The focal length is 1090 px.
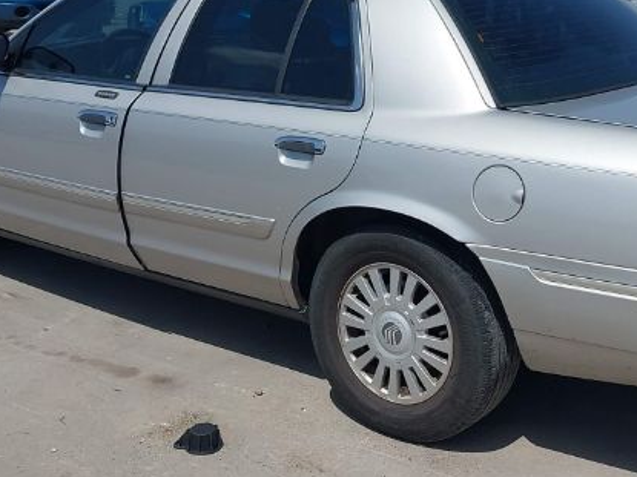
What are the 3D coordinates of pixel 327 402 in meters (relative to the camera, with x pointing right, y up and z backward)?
(0.04, -0.62, -4.21)

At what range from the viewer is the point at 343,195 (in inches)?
147

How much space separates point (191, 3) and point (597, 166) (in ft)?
6.42

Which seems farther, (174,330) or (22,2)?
(22,2)

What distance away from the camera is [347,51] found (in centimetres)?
390

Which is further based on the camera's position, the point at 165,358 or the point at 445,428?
the point at 165,358

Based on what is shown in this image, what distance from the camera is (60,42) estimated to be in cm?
493

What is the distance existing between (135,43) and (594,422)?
2402 mm

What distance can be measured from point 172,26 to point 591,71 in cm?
170

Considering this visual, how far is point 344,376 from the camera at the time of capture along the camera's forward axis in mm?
3962

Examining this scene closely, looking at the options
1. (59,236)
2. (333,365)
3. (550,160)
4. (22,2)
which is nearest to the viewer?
(550,160)

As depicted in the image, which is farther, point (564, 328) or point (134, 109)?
point (134, 109)

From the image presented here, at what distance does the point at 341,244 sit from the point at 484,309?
1.91 ft

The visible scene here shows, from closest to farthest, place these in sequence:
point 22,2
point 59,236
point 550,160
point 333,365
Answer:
point 550,160
point 333,365
point 59,236
point 22,2

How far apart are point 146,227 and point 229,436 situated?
3.14ft

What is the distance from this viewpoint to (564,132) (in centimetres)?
332

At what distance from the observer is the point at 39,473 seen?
3.75 metres

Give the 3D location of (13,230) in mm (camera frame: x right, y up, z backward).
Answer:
(-1386, 41, -5130)

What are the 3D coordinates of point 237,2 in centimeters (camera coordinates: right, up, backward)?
(-32, 93, -428)

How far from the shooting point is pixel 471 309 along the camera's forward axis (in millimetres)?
3502

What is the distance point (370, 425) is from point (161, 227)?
1161 mm

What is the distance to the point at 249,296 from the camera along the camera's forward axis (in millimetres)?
4245

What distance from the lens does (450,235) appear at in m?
3.46
